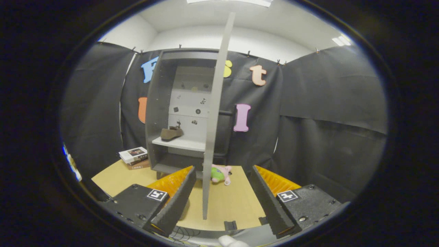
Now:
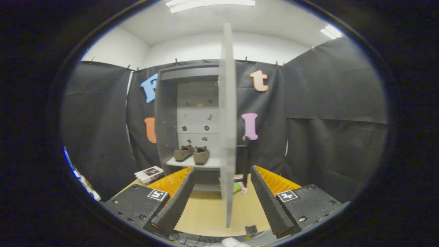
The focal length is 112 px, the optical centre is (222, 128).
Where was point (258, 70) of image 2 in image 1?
[258, 65]
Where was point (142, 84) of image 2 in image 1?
[142, 65]
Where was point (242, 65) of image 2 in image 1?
[244, 58]
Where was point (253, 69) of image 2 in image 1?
[254, 64]
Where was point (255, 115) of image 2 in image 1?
[248, 107]
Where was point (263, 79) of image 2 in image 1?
[262, 74]
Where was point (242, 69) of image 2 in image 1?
[243, 61]
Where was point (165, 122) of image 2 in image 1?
[158, 100]
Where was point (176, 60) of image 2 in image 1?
[180, 46]
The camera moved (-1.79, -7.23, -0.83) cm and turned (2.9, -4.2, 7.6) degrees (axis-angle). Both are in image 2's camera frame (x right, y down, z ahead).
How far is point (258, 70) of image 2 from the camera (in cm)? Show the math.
Same point in image 1: (258, 65)
Lens distortion: too large to triangulate
Depth ≈ 102.6 cm
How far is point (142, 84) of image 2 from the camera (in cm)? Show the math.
Same point in image 1: (142, 65)
Lens distortion: too large to triangulate
Depth ≈ 91.1 cm
